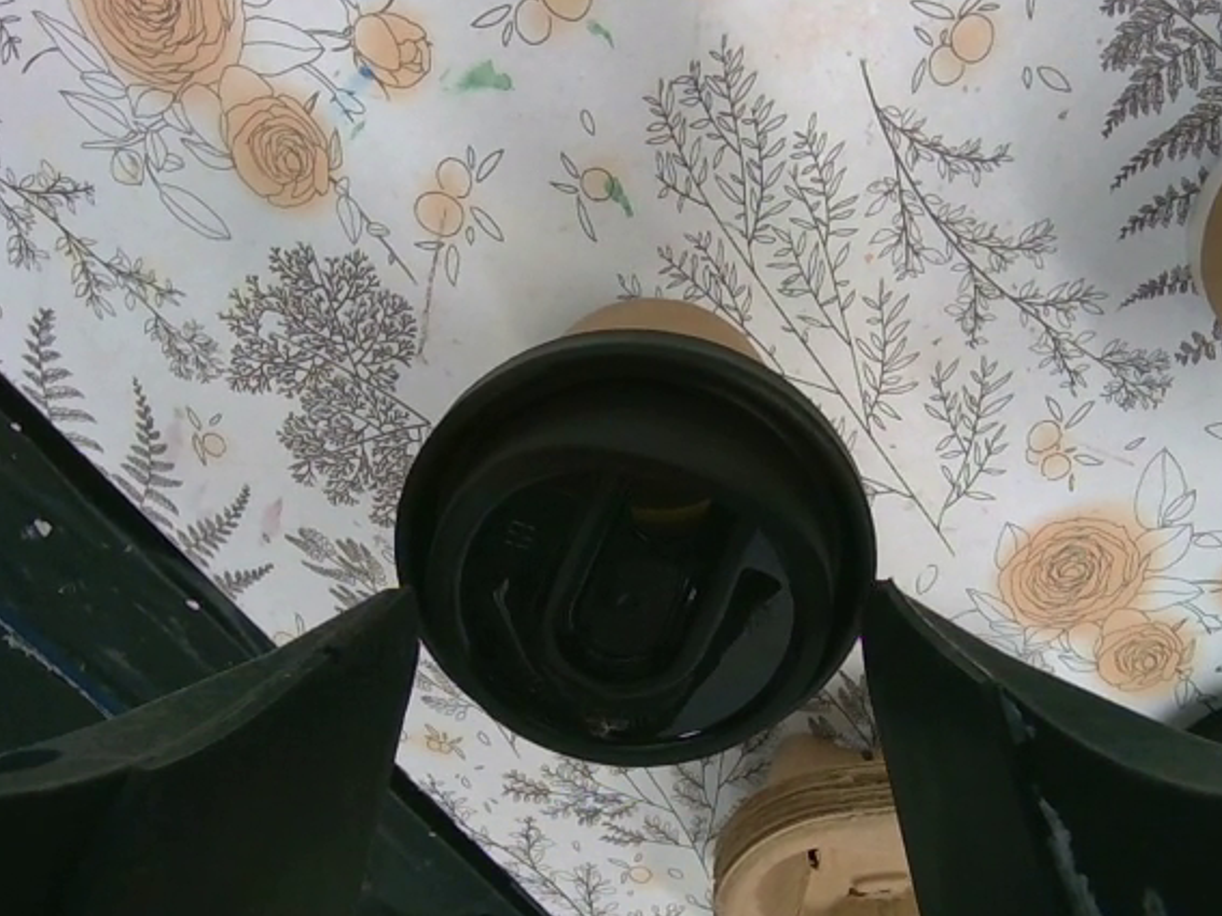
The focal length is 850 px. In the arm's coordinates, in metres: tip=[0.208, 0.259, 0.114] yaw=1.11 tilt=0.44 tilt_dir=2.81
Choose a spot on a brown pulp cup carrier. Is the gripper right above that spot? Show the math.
Brown pulp cup carrier: pixel (820, 899)
Going straight down, the gripper lands at: (639, 607)
Gap right in the image ~ 0.055 m
Gap up in the image ~ -0.170 m
Image right, in the arm's axes = (cos(yaw), sin(yaw)) = (cos(1.11), sin(1.11)) = (0.445, 0.896)
Image up, in the arm's axes = (-sin(yaw), cos(yaw)) = (-0.896, 0.445)
Move = gap right * image right + gap up * image up = 0.055 * (0.445, 0.896) + (-0.170) * (-0.896, 0.445) = (0.177, -0.026) m
New position = tip + move = (0.208, 0.259) + (0.177, -0.026) = (0.385, 0.233) m
Distance to move = sqrt(0.177**2 + (-0.026)**2) = 0.179 m
Lined up (within 0.02 m)? 0.179 >= 0.02, so no
